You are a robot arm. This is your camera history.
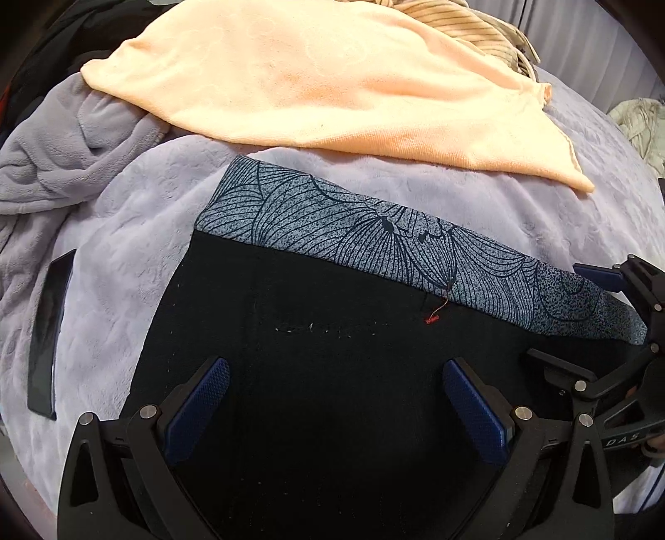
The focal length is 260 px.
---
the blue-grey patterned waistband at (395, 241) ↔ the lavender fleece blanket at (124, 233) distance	0.177 meters
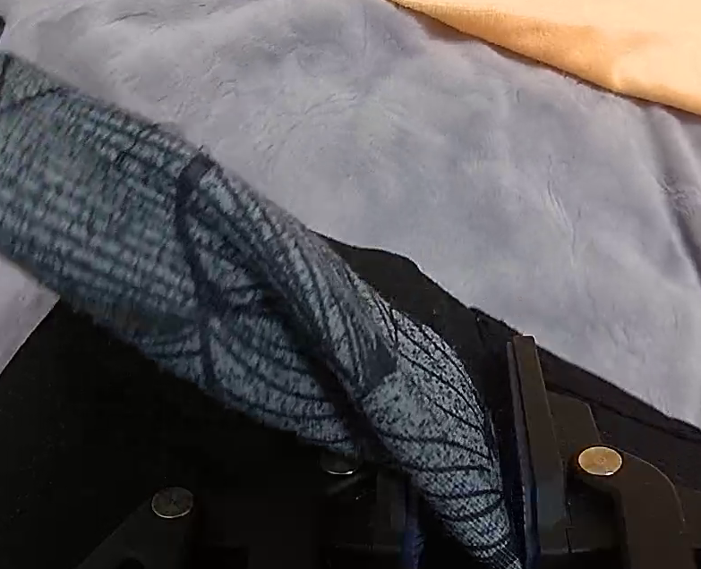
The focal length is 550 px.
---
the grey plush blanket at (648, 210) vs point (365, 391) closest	point (365, 391)
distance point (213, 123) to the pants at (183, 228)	0.177 meters
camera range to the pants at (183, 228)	0.071 meters
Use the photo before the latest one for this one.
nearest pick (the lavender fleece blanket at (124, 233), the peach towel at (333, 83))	the lavender fleece blanket
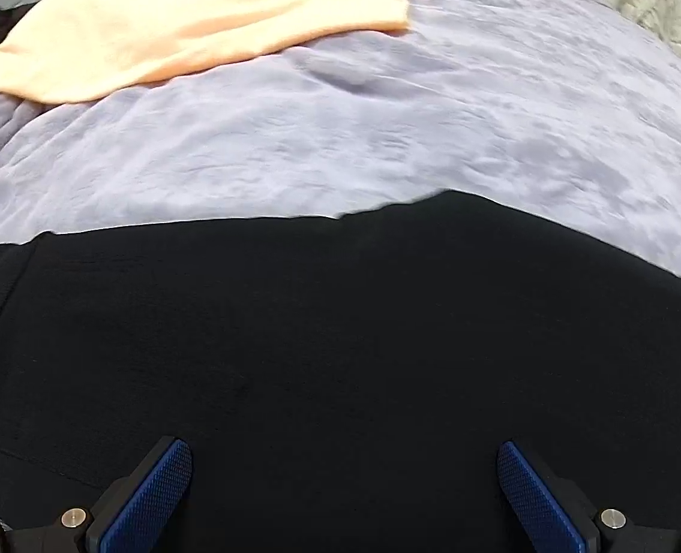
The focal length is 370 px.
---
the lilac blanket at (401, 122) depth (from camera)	0.233 meters
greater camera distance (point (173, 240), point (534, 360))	point (173, 240)
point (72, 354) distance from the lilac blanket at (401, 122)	0.230 meters
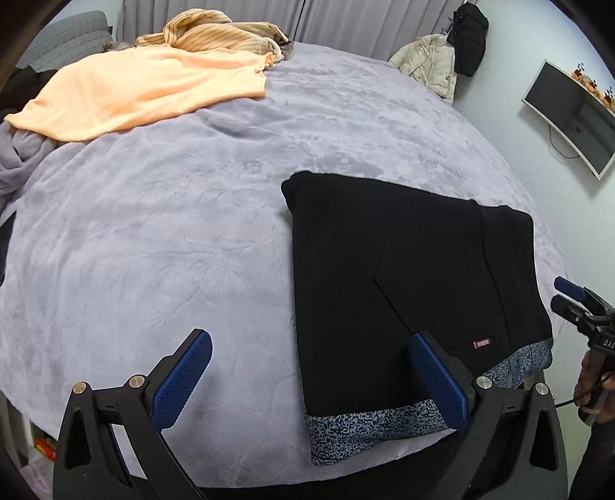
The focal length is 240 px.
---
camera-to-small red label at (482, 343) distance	0.129 meters
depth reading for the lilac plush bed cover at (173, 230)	0.190 meters
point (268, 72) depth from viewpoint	0.475 meters
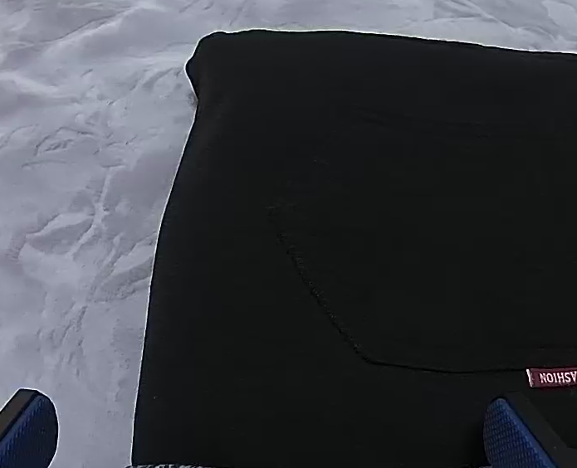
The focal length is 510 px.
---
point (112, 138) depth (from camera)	0.231 meters
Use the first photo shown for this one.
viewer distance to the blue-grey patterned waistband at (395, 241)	0.120 meters
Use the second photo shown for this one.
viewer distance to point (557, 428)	0.083 meters
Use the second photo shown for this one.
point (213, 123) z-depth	0.232 meters
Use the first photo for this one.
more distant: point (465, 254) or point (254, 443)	point (465, 254)
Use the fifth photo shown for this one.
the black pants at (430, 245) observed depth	0.150 meters
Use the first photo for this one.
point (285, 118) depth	0.177 meters
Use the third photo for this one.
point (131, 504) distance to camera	0.064 meters
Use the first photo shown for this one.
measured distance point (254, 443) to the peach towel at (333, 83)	0.268 meters
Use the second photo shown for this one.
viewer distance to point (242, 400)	0.081 meters
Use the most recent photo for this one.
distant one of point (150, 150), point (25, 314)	point (150, 150)
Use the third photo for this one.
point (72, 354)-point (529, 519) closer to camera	point (529, 519)
